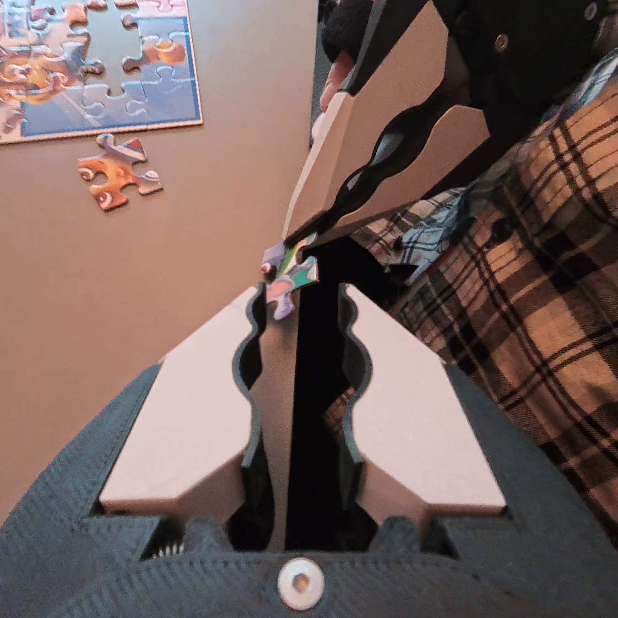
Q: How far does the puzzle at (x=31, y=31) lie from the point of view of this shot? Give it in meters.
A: 0.243
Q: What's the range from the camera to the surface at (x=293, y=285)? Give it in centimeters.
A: 16.2
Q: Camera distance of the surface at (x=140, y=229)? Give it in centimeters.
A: 19.1
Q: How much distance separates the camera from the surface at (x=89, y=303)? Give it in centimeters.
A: 17.4
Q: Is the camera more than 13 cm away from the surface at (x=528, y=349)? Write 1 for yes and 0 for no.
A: 1
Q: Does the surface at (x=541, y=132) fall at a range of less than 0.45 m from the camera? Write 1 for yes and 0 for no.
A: 1
